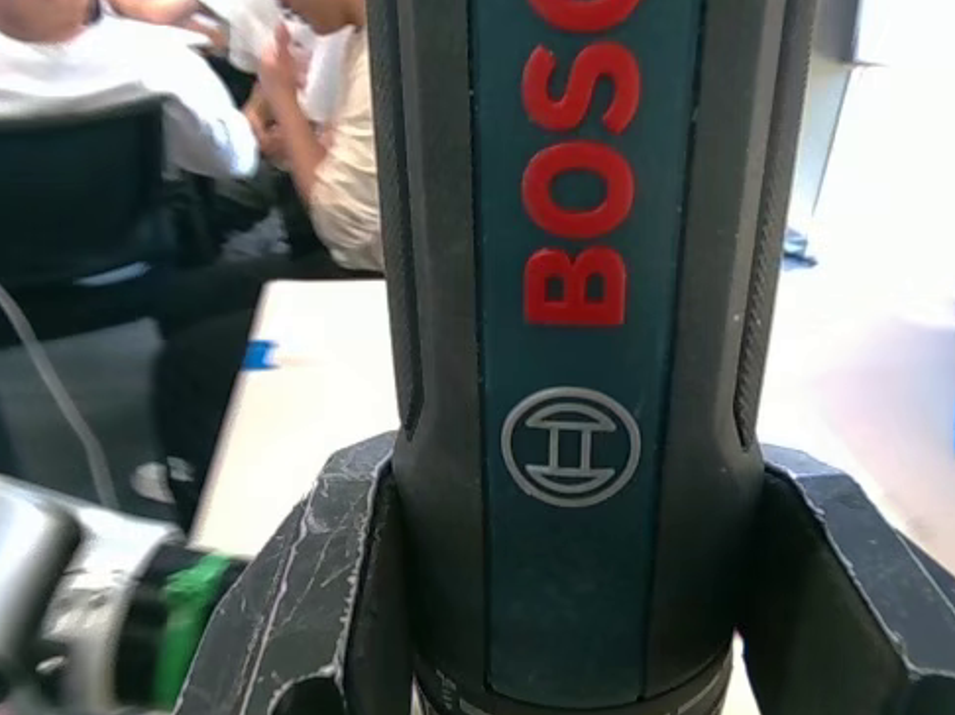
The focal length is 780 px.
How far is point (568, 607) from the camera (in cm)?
7.5
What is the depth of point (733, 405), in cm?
6.9
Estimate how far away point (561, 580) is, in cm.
7.3
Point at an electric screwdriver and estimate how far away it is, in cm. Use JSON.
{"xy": [580, 144], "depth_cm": 5.8}
